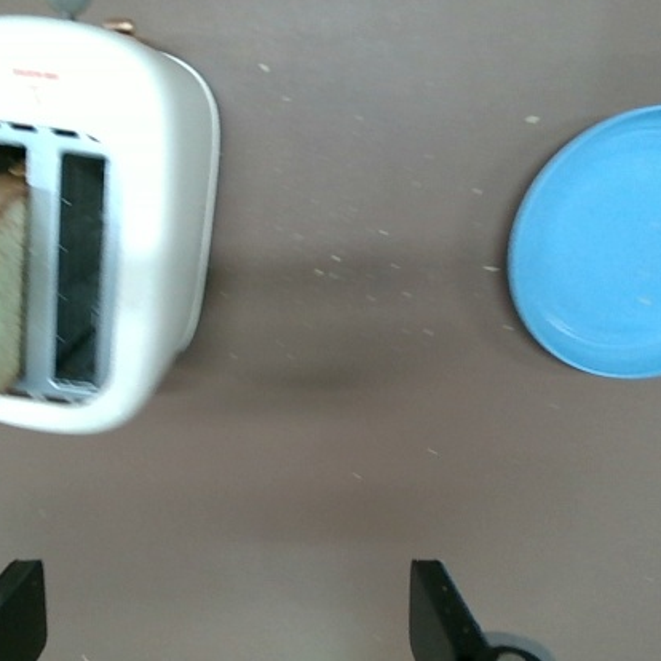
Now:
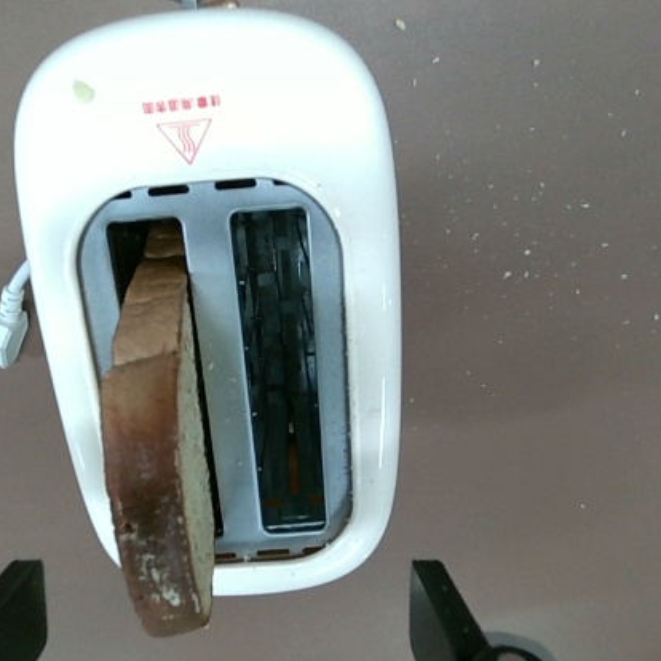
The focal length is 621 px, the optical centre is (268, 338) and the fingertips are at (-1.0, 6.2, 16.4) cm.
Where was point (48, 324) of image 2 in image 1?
out of view
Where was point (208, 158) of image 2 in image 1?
[46, 111]
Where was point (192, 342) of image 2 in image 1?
[21, 230]
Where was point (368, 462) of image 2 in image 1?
[126, 344]
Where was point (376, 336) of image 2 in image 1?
[142, 255]
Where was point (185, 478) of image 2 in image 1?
out of view
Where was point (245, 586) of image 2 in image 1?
[29, 418]
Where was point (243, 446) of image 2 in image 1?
[46, 315]
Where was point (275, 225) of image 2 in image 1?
[93, 170]
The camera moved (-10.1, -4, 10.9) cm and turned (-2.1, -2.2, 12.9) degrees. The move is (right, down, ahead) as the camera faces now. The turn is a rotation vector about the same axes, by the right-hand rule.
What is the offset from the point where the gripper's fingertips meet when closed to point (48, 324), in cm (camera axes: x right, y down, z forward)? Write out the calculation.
In image 1: out of view, so can't triangulate
Estimated depth ≈ 21.5 cm
Right of the camera = (x − centre x) × depth ÷ focal length = (48 − 268) × 21.5 ÷ 621 = -7.6 cm
Down from the camera = (y − centre y) × depth ÷ focal length = (324 − 338) × 21.5 ÷ 621 = -0.5 cm
From the fingertips = (right, down, depth) − fingertips = (-7.6, -0.5, 21.5) − (-1.0, 6.2, 16.4) = (-6.6, -6.7, 5.1) cm
Between the fingers? no
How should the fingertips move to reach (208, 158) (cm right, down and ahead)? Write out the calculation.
In image 1: (46, 111)
Lens distortion: small
With the camera's turn undone = (46, 111) rotated by (2.1, 2.2, -12.9) degrees = (23, 141)
Disparity in x = 23 − 208 = -185 px
Pixels from centre = 23 − 268 = -245 px
Depth = (focal length × move right − pixels from centre × move ahead) ÷ disparity = (621 × (-10.1) − (-245) × 10.9) ÷ (-185) = (-6272.1 − (-2670.5)) ÷ (-185) = -3601.6 ÷ (-185) = 19.5 cm
Right of the camera = (x − centre x) × depth ÷ focal length = (208 − 268) × 19.5 ÷ 621 = -1.9 cm
Down from the camera = (y − centre y) × depth ÷ focal length = (158 − 338) × 19.5 ÷ 621 = -5.7 cm
From the fingertips = (right, down, depth) − fingertips = (-1.9, -5.7, 19.5) − (-1.0, 6.2, 16.4) = (-0.9, -11.9, 3.1) cm
Between the fingers? no
